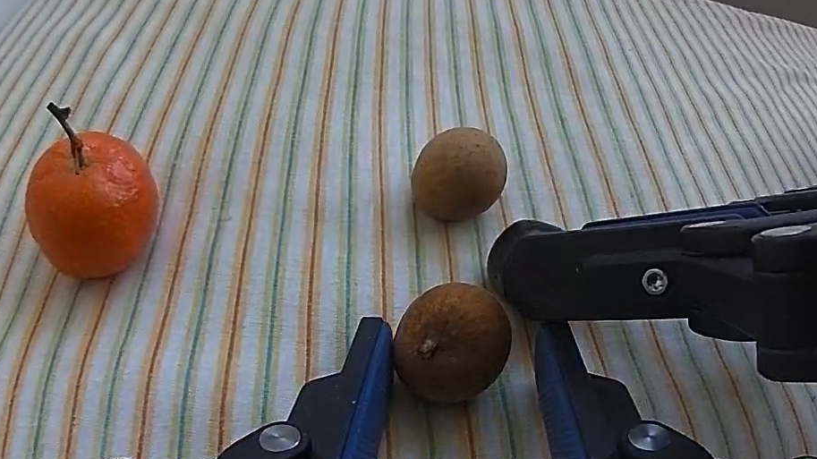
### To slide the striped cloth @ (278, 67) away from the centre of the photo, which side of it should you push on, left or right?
right

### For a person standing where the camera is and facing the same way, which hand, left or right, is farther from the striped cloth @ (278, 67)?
right

